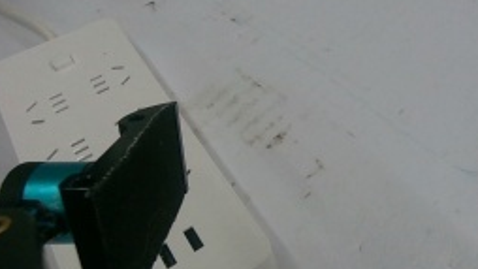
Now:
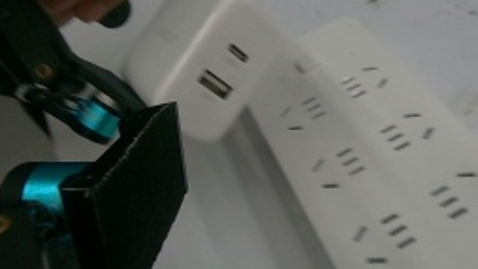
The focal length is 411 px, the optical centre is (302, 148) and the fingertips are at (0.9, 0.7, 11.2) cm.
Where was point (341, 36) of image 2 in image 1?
[99, 37]
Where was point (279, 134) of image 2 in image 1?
[21, 127]
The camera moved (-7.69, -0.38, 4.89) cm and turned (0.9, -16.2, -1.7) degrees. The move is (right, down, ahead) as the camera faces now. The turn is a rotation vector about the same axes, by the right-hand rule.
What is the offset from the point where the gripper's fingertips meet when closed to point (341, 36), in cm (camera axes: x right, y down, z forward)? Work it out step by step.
In image 1: (99, 37)
Lens distortion: small
With the camera's turn undone = (99, 37) rotated by (-0.9, 16.2, 1.7) degrees = (232, 50)
Disparity in x = 232 − 341 = -109 px
Pixels from centre = 232 − 302 = -70 px
Depth = (focal length × move right − pixels from centre × move ahead) ÷ disparity = (411 × (-7.69) − (-70) × 4.89) ÷ (-109) = (-3160.59 − (-342.3)) ÷ (-109) = -2818.29 ÷ (-109) = 25.9 cm
Right of the camera = (x − centre x) × depth ÷ focal length = (341 − 302) × 25.9 ÷ 411 = 2.5 cm
Down from the camera = (y − centre y) × depth ÷ focal length = (36 − 148) × 25.9 ÷ 411 = -7.1 cm
Offset = (right, down, depth) − fingertips = (2.5, -7.1, 25.9) − (0.9, 0.7, 11.2) = (1.6, -7.8, 14.7) cm
Between the fingers? no
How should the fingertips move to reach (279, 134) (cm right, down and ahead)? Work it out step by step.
In image 1: (21, 127)
Lens distortion: small
With the camera's turn undone = (21, 127) rotated by (-0.9, 16.2, 1.7) degrees = (168, 130)
Disparity in x = 168 − 279 = -111 px
Pixels from centre = 168 − 302 = -134 px
Depth = (focal length × move right − pixels from centre × move ahead) ÷ disparity = (411 × (-7.69) − (-134) × 4.89) ÷ (-111) = (-3160.59 − (-655.26)) ÷ (-111) = -2505.33 ÷ (-111) = 22.6 cm
Right of the camera = (x − centre x) × depth ÷ focal length = (279 − 302) × 22.6 ÷ 411 = -1.3 cm
Down from the camera = (y − centre y) × depth ÷ focal length = (134 − 148) × 22.6 ÷ 411 = -0.8 cm
Offset = (right, down, depth) − fingertips = (-1.3, -0.8, 22.6) − (0.9, 0.7, 11.2) = (-2.2, -1.5, 11.4) cm
Between the fingers? no
